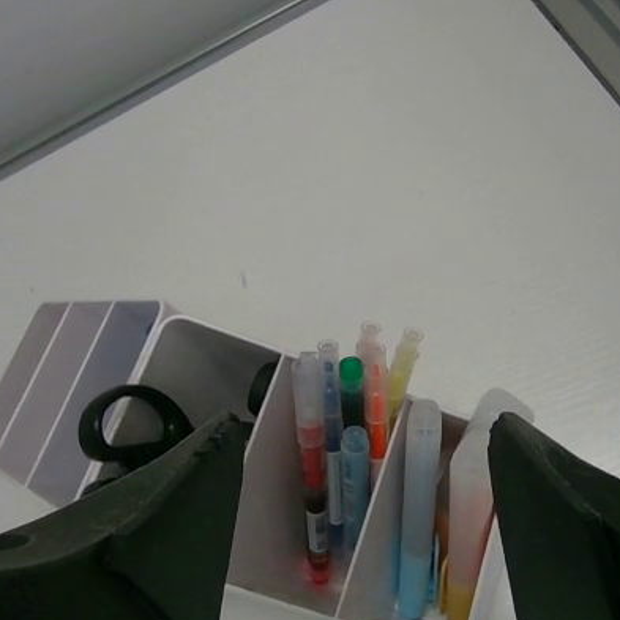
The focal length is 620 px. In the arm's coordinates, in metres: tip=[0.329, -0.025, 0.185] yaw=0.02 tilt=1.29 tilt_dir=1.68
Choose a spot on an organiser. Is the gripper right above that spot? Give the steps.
Organiser: pixel (188, 358)
Spot straight below the gripper: (451, 504)
Offset right in the image ≈ -0.104 m
Offset up in the image ≈ 0.061 m
Image right, in the arm's axes = (cos(yaw), sin(yaw)) = (cos(0.02), sin(0.02)) = (1.000, 0.020)
Image up, in the arm's axes = (-sin(yaw), cos(yaw)) = (-0.020, 1.000)
Move = offset right · image right + offset up · image up = -0.104 · (1.000, 0.020) + 0.061 · (-0.020, 1.000) = (-0.105, 0.059) m
New position = tip + move = (0.329, -0.025) + (-0.105, 0.059) = (0.224, 0.034) m
Distance to move = √((-0.105)² + 0.059²) = 0.120 m
Lined up (within 0.02 m)? 0.120 ≥ 0.02, so no
